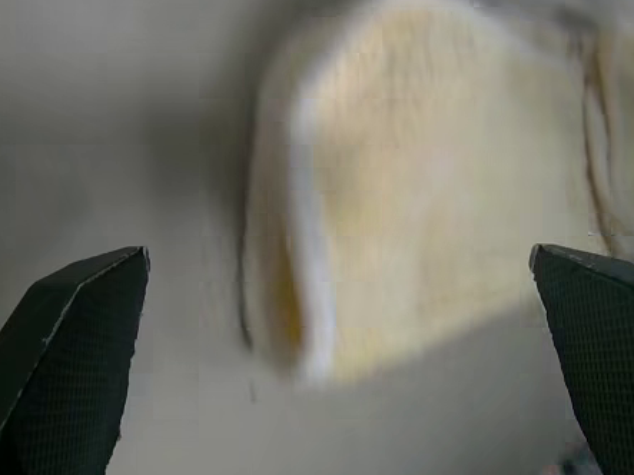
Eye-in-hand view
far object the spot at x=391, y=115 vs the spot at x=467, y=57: spot at x=467, y=57
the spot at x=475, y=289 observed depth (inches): 8.3
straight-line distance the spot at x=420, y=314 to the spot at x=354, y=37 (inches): 3.5
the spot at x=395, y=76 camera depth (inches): 6.9
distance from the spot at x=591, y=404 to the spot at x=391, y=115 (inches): 4.3
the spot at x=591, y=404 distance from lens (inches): 3.4
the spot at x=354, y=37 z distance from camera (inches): 6.2
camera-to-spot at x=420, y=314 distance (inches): 7.3
